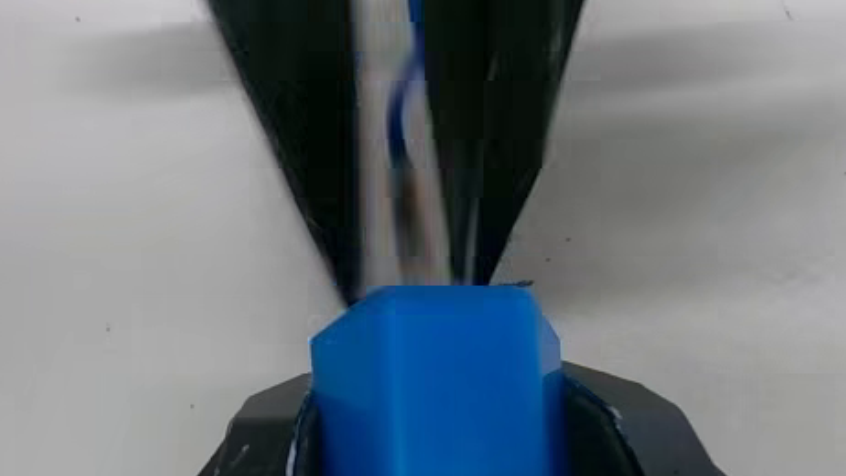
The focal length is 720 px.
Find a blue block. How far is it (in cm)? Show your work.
Location: (436, 379)
Endpoints: (323, 437), (559, 423)
Apparent size = sqrt((559 - 323)^2 + (437 - 423)^2) = 236 px
Actual size: about 2.6 cm
Depth = focal length * actual size / apparent size = 720 * 2.6 / 236 = 7.9 cm
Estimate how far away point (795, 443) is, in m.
0.101
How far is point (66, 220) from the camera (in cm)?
12.2
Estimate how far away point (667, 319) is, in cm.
10.9
